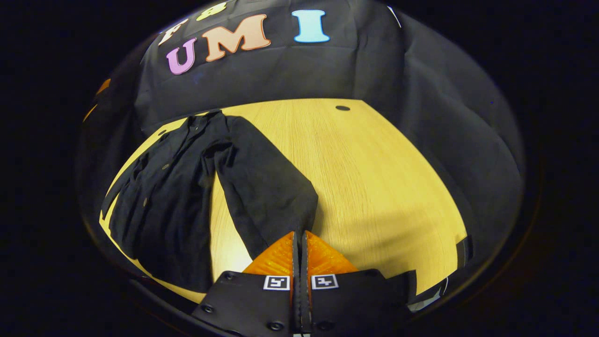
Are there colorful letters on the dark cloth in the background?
Yes, there are.
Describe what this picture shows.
A wide-angle view shows a gripper with orange fingers in front of a dark garment spread on a light wooden table, with colorful letters on a black cloth behind it.
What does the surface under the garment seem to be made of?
It seems to be made of light wood or a wood-look laminate.
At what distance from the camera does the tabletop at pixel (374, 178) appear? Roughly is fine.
27 cm
